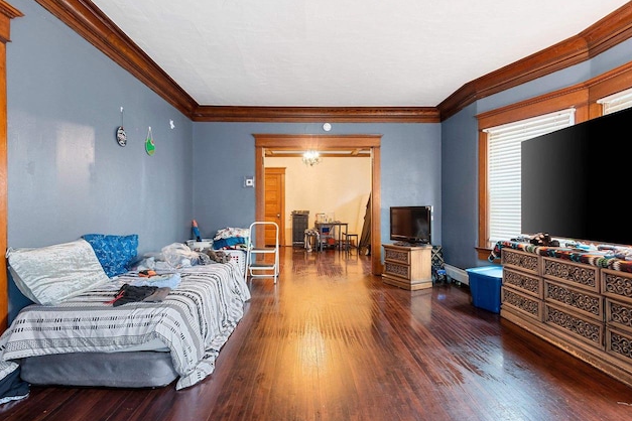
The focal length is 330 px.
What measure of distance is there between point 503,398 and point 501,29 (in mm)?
3117

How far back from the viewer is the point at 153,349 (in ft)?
6.91

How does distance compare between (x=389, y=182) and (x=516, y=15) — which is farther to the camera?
(x=389, y=182)

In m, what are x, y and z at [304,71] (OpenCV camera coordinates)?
(-0.13, -1.70, 4.02)

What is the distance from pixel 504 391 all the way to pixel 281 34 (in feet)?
11.2

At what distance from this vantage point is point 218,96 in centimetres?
497

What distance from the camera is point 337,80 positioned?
14.1 feet

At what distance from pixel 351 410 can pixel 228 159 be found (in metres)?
4.55

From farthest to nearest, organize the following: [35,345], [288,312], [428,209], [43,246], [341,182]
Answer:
[341,182] > [428,209] > [288,312] > [43,246] > [35,345]

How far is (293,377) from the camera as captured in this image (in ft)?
7.30

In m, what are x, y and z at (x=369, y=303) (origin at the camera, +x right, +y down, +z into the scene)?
(0.65, 1.13, 3.96)

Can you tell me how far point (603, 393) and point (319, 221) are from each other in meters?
8.27

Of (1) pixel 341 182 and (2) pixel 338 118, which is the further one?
(1) pixel 341 182

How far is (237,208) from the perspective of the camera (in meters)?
5.59

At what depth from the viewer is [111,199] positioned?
128 inches

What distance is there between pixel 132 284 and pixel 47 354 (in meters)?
0.65

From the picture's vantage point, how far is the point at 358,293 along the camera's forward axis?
4.44 meters

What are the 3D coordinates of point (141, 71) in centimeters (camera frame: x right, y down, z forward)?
(-197, -158, 374)

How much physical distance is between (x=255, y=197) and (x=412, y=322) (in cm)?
333

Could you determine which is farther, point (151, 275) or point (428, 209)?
point (428, 209)

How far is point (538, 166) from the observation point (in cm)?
298

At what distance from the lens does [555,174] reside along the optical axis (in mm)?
2784

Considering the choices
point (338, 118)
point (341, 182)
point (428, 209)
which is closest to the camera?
point (428, 209)
